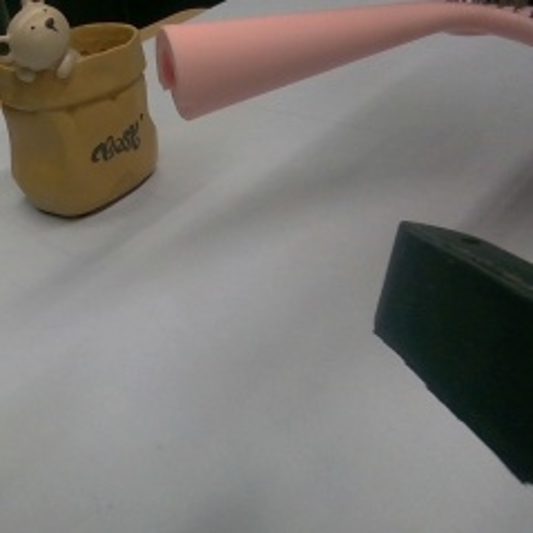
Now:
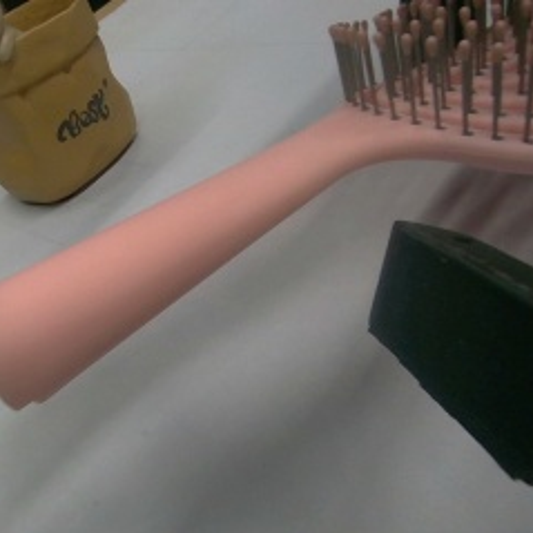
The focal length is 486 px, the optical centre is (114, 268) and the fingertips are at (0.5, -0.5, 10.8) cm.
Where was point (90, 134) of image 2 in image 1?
[119, 160]
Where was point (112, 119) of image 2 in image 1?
[140, 150]
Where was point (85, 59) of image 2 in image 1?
[130, 92]
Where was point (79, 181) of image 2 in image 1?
[99, 201]
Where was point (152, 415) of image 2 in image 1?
[167, 431]
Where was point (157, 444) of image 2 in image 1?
[171, 458]
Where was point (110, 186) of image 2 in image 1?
[128, 211]
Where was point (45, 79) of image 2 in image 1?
[93, 102]
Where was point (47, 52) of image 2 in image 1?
[101, 79]
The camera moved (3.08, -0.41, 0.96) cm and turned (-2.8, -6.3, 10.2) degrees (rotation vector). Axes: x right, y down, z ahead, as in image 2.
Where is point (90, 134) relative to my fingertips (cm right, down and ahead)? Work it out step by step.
Same point in image 1: (119, 160)
Lens distortion: small
With the camera's turn undone = (119, 160) rotated by (2.8, 6.3, -10.2) degrees = (151, 130)
Parallax in x = 151 - 90 = 61 px
Pixels from centre = 151 - 114 = 37 px
Depth = (focal length · move right - pixels from centre · move ahead) / parallax = (486 · 3.08 - 37 · 0.96) / 61 = (1496.88 - 35.52) / 61 = 1461.36 / 61 = 24.0 cm
Right of the camera = (x - centre x) · depth / focal length = (90 - 114) · 24.0 / 486 = -1.2 cm
Down from the camera = (y - centre y) · depth / focal length = (134 - 268) · 24.0 / 486 = -6.6 cm
From the fingertips = (right, down, depth) - fingertips = (-1.2, -6.6, 24.0) - (0.5, -0.5, 10.8) = (-1.7, -6.1, 13.2) cm
Between the fingers? no
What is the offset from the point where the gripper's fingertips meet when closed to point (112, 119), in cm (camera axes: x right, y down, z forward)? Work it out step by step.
Same point in image 1: (140, 150)
Lens distortion: small
With the camera's turn undone = (140, 150) rotated by (2.8, 6.3, -10.2) degrees = (170, 116)
Parallax in x = 170 - 112 = 58 px
Pixels from centre = 170 - 114 = 56 px
Depth = (focal length · move right - pixels from centre · move ahead) / parallax = (486 · 3.08 - 56 · 0.96) / 58 = (1496.88 - 53.76) / 58 = 1443.12 / 58 = 24.9 cm
Right of the camera = (x - centre x) · depth / focal length = (112 - 114) · 24.9 / 486 = -0.1 cm
Down from the camera = (y - centre y) · depth / focal length = (119 - 268) · 24.9 / 486 = -7.6 cm
From the fingertips = (right, down, depth) - fingertips = (-0.1, -7.6, 24.9) - (0.5, -0.5, 10.8) = (-0.6, -7.1, 14.1) cm
Between the fingers? no
